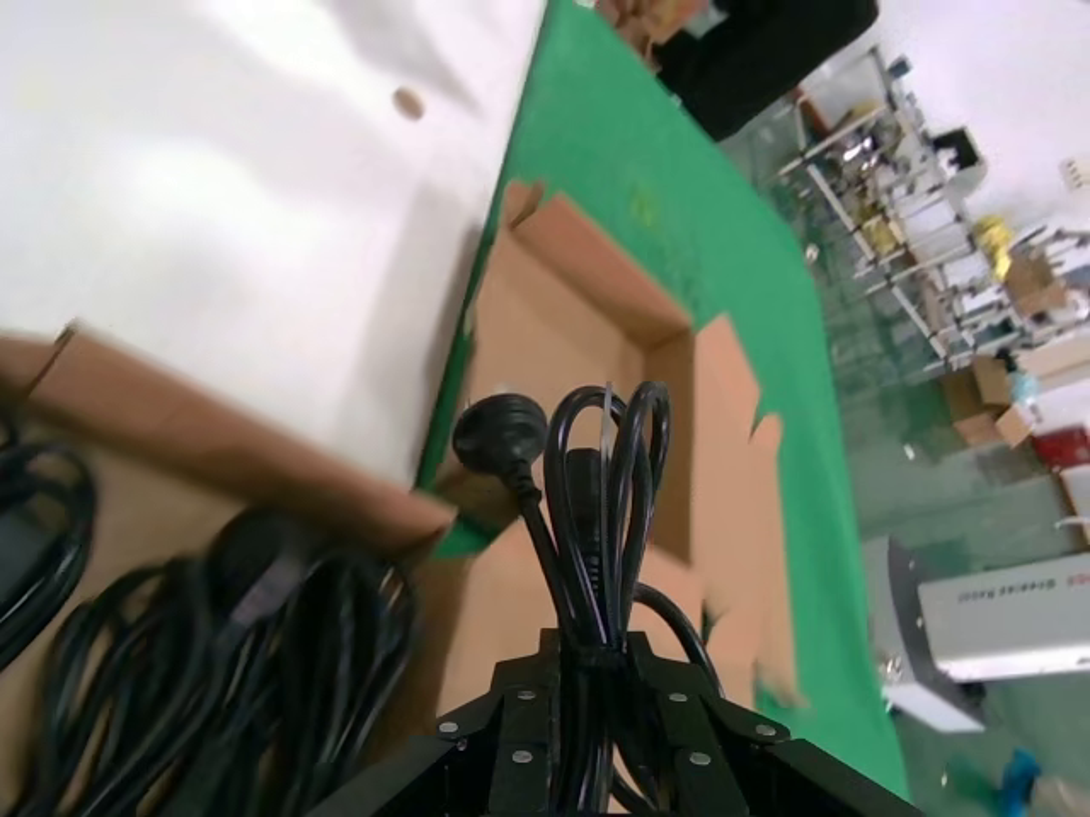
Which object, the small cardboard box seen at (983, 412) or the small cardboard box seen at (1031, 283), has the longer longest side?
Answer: the small cardboard box seen at (983, 412)
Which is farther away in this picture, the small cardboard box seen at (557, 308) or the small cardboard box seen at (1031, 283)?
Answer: the small cardboard box seen at (1031, 283)
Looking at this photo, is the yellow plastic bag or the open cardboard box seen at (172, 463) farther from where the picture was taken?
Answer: the yellow plastic bag
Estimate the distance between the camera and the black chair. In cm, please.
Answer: about 199.8 centimeters
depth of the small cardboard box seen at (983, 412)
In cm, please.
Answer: about 481.4 centimeters
